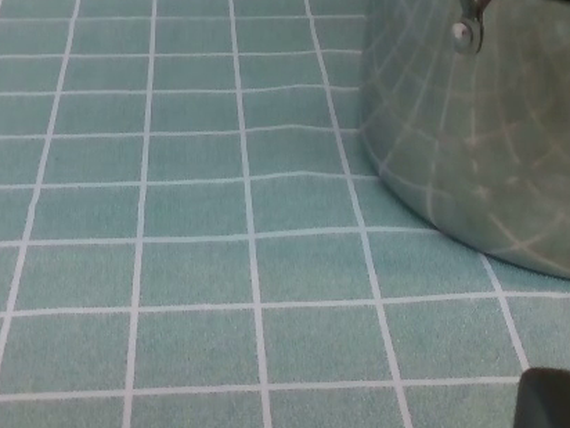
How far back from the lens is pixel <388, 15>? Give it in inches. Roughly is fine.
~13 inches
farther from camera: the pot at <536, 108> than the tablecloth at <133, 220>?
nope
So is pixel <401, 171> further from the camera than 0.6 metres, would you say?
nope
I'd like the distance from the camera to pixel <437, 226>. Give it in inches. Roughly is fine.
~14 inches
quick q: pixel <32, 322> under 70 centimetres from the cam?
yep
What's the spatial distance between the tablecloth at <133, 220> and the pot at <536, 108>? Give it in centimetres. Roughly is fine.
~17 centimetres
